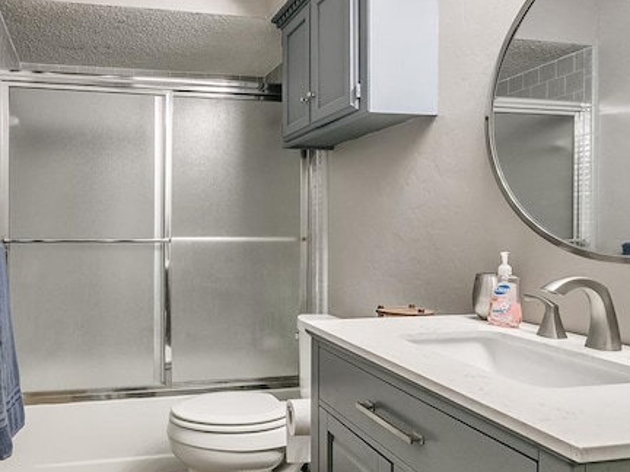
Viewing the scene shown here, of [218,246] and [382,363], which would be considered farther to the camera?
[218,246]

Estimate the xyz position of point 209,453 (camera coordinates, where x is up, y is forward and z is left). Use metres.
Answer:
(-0.77, 2.08, 0.37)

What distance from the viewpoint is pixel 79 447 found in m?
2.62

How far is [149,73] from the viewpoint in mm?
3621

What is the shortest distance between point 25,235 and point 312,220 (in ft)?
4.43

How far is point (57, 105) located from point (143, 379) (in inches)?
52.8

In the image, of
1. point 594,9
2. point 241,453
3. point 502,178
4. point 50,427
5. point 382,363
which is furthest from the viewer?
point 50,427

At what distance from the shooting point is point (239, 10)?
281 cm

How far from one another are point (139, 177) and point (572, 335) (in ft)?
6.69

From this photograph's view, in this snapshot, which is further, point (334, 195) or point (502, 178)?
point (334, 195)

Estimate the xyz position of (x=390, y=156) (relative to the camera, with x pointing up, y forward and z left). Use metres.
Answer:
(0.30, 2.24, -0.28)

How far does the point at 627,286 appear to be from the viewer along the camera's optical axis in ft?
4.19

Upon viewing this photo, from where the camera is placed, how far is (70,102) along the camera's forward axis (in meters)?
2.67

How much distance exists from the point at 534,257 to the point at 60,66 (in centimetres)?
312

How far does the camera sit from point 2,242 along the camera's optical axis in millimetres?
2529

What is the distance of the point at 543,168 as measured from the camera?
1508 millimetres

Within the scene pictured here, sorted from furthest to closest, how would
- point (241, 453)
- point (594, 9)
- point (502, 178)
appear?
point (241, 453) > point (502, 178) > point (594, 9)

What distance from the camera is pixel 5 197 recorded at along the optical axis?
2.53 meters

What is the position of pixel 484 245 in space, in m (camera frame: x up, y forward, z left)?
(-0.03, 1.74, -0.48)

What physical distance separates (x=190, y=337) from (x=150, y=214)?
24.5 inches

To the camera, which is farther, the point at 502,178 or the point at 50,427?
the point at 50,427

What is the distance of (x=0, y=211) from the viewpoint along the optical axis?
2528 millimetres

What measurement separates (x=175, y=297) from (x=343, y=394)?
1.65m
